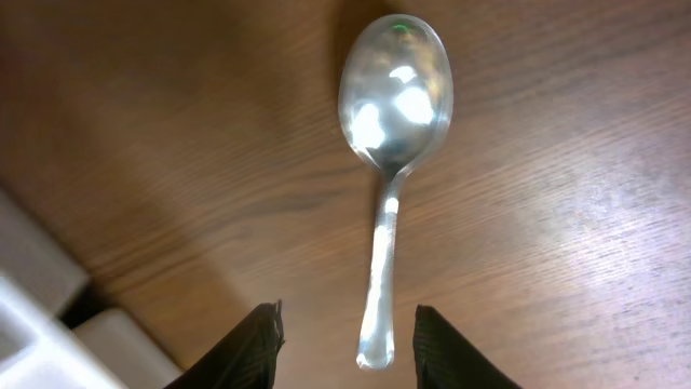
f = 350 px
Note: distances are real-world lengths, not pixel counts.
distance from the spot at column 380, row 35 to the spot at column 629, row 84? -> roughly 3.9 in
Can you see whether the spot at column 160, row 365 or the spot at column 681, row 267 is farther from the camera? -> the spot at column 160, row 365
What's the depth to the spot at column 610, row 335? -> roughly 7.3 in
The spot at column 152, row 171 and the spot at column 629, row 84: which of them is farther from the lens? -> the spot at column 152, row 171
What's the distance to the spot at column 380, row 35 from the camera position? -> roughly 5.3 in
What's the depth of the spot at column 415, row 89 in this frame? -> roughly 5.4 in
